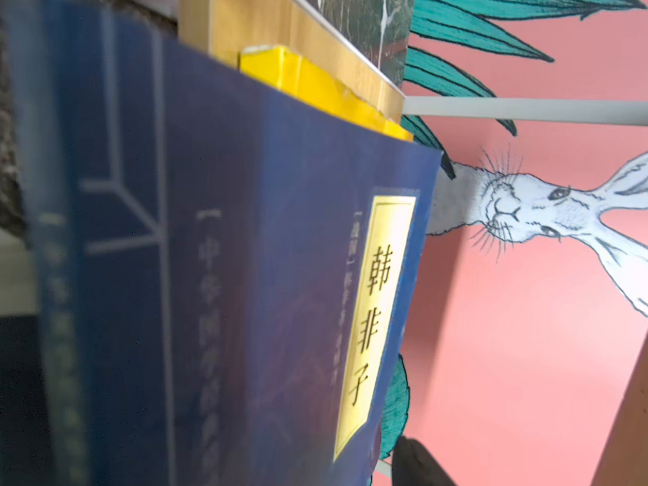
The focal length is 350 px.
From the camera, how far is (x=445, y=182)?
398mm

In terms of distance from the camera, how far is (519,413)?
412mm

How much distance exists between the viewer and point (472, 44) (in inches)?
14.45

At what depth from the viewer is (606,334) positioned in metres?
0.369

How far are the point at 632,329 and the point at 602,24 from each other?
0.259 meters

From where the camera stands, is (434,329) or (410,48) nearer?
(410,48)

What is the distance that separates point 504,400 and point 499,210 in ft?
0.669

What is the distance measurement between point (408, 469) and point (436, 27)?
0.398 m

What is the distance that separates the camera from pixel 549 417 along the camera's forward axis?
401 mm

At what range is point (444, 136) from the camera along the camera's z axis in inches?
15.34

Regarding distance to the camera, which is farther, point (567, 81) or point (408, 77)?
point (408, 77)

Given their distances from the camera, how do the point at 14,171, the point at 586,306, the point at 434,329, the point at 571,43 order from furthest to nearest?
the point at 434,329 > the point at 586,306 > the point at 571,43 > the point at 14,171

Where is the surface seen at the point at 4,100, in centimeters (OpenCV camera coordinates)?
(-7.4, -3.1, 7.5)

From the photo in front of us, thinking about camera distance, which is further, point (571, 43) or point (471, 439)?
point (471, 439)

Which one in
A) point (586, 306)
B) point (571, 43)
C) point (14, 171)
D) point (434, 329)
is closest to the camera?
point (14, 171)

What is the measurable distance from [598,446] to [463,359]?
0.148 metres

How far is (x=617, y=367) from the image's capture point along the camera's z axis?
0.370 metres

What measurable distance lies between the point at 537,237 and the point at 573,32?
172 millimetres

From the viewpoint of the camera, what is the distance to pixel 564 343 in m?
0.383

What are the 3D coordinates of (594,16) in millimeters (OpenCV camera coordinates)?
(227, -180, 333)

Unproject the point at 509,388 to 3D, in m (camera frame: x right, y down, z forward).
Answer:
(0.207, 0.155, 0.410)

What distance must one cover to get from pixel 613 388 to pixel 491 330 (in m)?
0.117

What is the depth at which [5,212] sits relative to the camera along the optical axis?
7.7 centimetres
